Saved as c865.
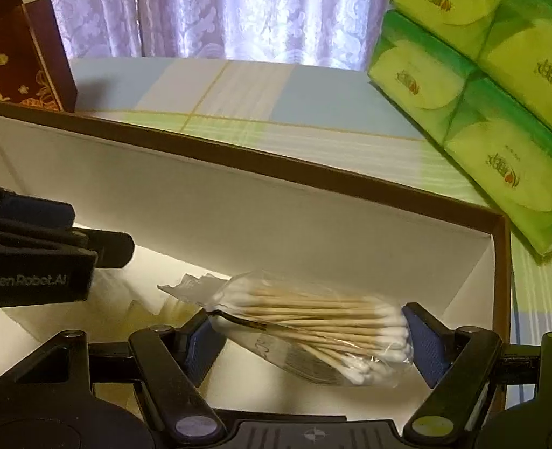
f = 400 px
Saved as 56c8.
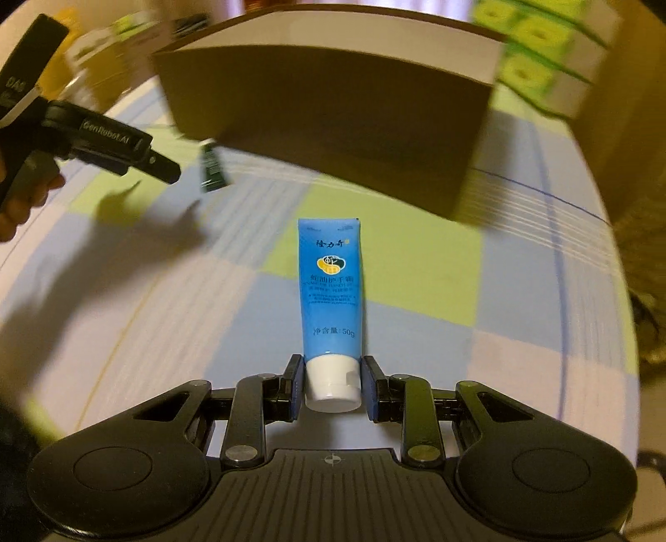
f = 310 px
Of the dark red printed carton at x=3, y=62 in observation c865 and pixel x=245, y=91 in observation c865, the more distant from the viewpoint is pixel x=245, y=91 in observation c865.
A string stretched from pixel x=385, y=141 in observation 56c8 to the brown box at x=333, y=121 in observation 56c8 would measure 4.2 cm.
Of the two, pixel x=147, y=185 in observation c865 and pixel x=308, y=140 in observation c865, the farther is pixel x=308, y=140 in observation c865.
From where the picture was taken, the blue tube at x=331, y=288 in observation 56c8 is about 15.0 cm away.
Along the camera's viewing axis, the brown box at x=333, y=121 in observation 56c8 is 20.8 cm out.
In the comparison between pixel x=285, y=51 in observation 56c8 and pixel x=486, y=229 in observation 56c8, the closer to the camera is pixel x=285, y=51 in observation 56c8.
